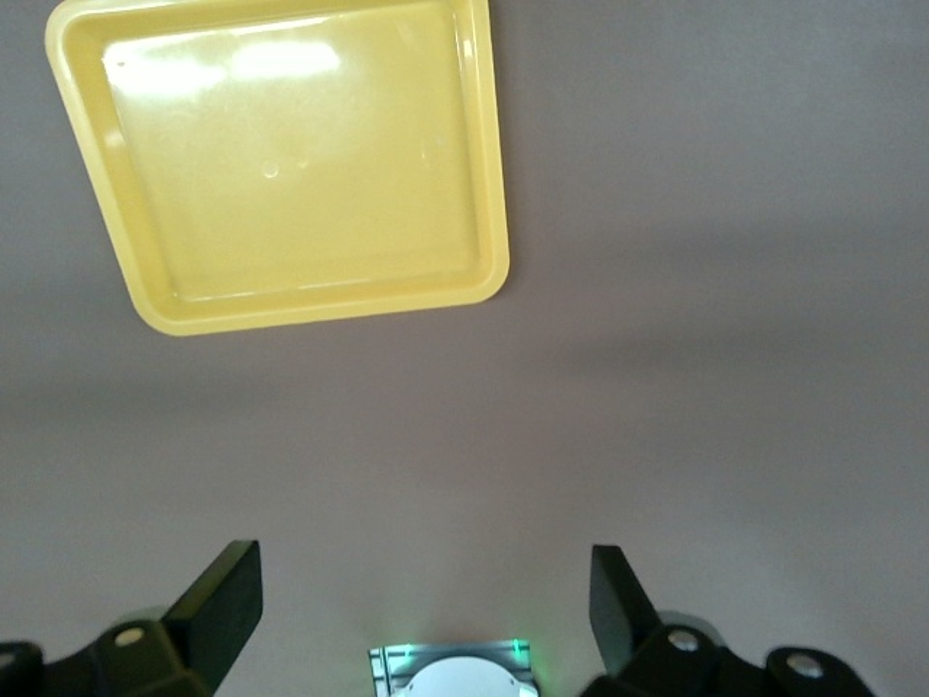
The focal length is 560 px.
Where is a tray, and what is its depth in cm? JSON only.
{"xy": [292, 156], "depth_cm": 47.8}
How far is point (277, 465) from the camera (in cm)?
58.6
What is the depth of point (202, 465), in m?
0.585
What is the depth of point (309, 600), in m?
0.653
